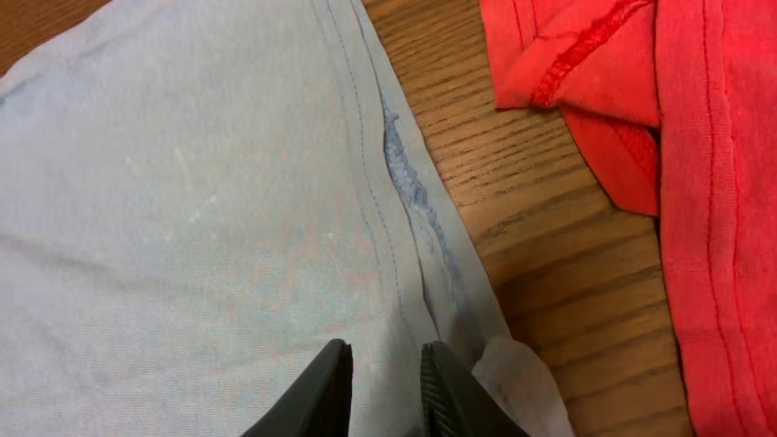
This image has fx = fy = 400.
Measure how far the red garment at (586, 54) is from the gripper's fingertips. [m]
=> 0.113
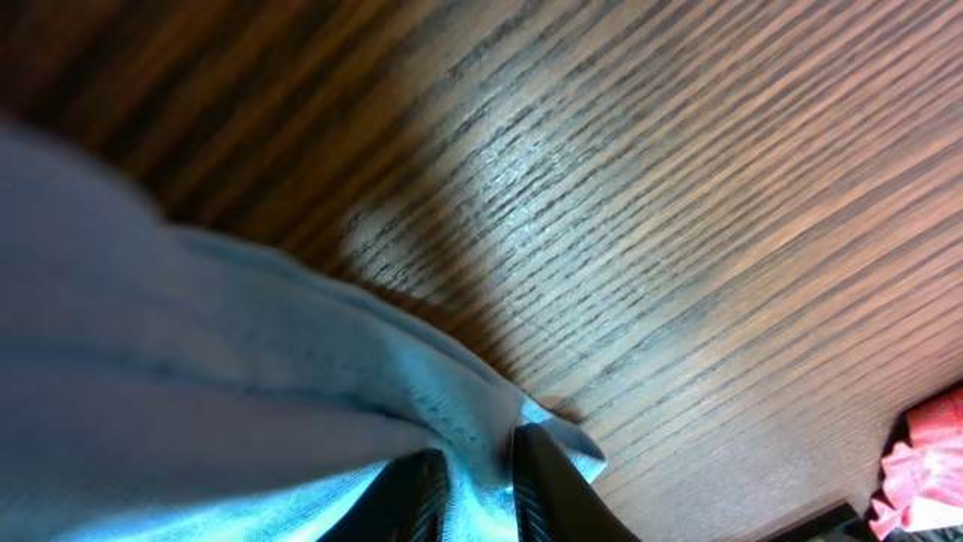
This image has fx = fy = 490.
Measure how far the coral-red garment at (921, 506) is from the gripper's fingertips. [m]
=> 0.259
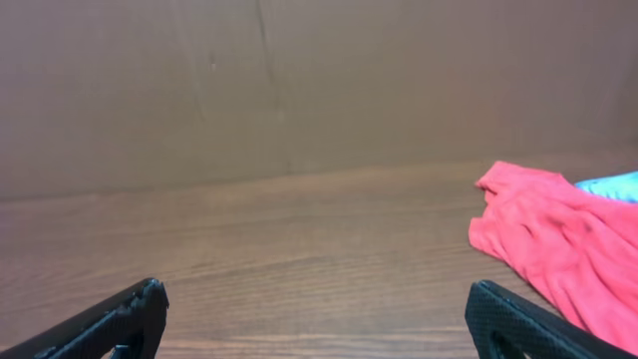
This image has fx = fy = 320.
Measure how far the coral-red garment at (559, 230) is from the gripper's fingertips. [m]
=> 0.429
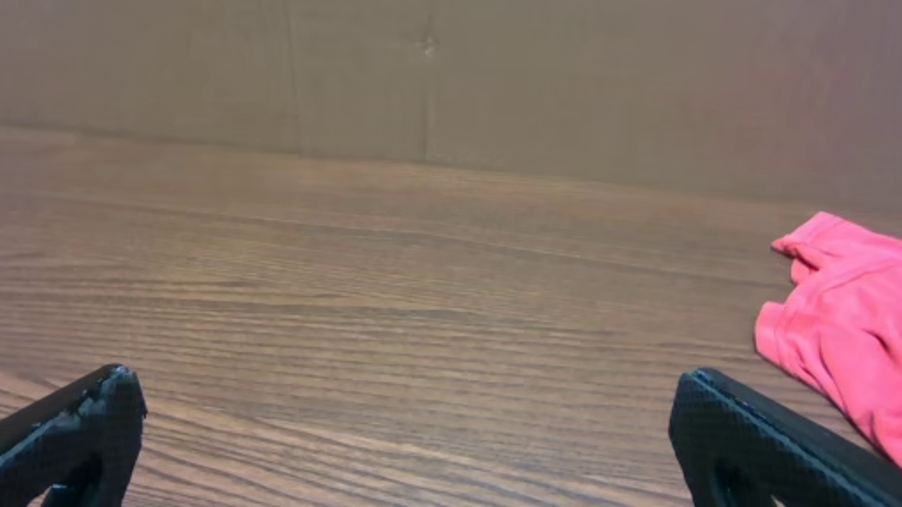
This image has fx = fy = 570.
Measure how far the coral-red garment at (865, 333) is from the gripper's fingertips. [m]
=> 0.406
